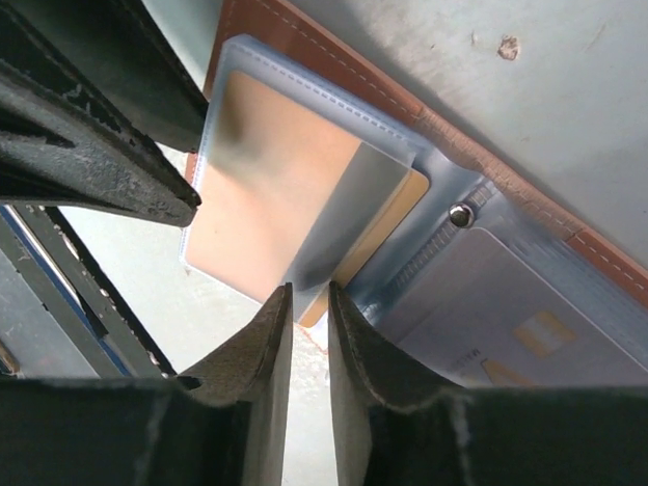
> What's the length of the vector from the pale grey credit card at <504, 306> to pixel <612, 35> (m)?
0.057
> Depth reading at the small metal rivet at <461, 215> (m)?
0.106
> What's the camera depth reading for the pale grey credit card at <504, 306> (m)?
0.102
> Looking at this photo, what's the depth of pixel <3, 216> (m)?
0.298
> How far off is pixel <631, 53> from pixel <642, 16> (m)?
0.006
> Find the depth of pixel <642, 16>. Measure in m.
0.076
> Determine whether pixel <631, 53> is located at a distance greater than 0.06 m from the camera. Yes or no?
Yes
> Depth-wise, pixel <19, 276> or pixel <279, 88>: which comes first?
pixel <279, 88>
